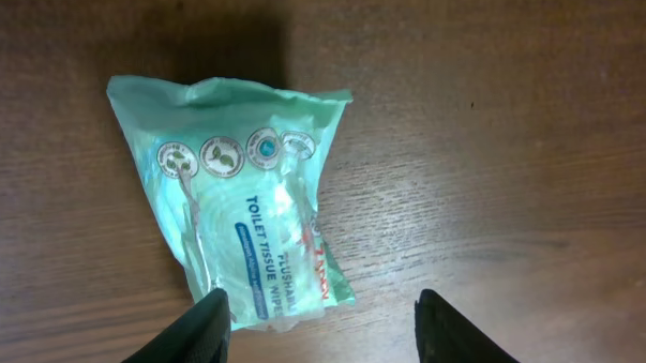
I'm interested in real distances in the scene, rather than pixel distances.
Input: How far is pixel (426, 302) away from pixel (194, 317)? No need to be exact.
Output: As the crow flies, pixel (426, 302) to pixel (194, 317) is 55 mm.
Input: Does pixel (616, 315) appear deeper in the image than pixel (357, 237)?
Output: yes
Input: By what amount is pixel (144, 209) deeper than pixel (269, 134)? No need to be exact.
Output: The front-to-back separation from pixel (269, 134) back to pixel (144, 209) is 45 mm.
Input: Work out how far pixel (357, 237) is from pixel (16, 148). No need to be exact.
Output: Going straight from pixel (357, 237) to pixel (16, 148) covers 158 mm.
Input: Determine whether pixel (426, 302) or pixel (16, 148) is closer to the camera.
Output: When pixel (426, 302) and pixel (16, 148) are compared by distance to the camera, the closer is pixel (426, 302).
Input: Range to pixel (194, 317)? No need to be exact.
Output: Pixel (194, 317) sits 75 mm from the camera.
